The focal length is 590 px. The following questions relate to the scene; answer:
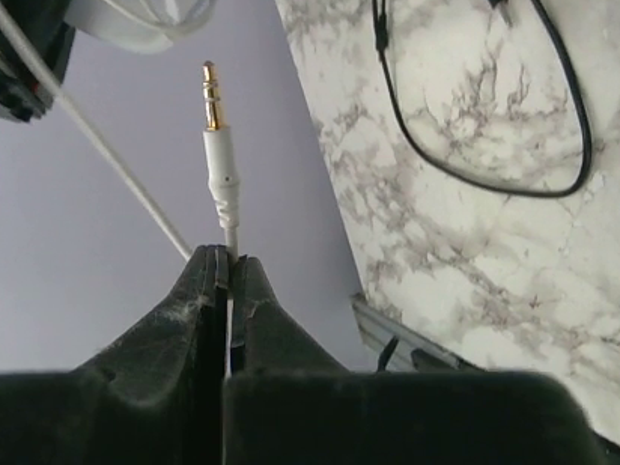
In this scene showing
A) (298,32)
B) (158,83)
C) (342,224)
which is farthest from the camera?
(342,224)

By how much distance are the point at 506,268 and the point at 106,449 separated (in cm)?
38.4

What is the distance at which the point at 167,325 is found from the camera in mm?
97

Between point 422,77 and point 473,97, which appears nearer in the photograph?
point 473,97

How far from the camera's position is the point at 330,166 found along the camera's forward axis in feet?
2.314

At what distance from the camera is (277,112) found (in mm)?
751

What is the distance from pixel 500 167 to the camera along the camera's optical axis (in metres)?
0.365

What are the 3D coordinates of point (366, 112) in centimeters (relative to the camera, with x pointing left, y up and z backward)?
(-5.1, 11.0, -53.8)

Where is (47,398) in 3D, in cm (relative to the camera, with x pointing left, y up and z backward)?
(1.7, -1.1, -3.7)

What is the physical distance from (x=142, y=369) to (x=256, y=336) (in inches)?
0.78

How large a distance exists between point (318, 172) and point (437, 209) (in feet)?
1.052

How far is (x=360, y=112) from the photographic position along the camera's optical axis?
554 millimetres

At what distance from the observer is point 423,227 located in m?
0.508

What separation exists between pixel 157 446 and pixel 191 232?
0.701m

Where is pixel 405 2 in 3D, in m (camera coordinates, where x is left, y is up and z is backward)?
(-0.066, 0.159, -0.403)

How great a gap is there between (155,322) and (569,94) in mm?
254

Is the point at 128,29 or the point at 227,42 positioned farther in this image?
the point at 227,42

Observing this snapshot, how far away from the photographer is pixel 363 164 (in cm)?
59.4

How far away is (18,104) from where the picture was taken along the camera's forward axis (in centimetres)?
29.5

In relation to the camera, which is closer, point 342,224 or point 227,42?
point 227,42

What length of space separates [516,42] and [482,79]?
0.138 ft

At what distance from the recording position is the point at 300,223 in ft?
2.544

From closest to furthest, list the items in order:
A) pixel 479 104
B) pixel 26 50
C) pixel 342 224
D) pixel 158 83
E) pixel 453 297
pixel 26 50 → pixel 479 104 → pixel 453 297 → pixel 158 83 → pixel 342 224
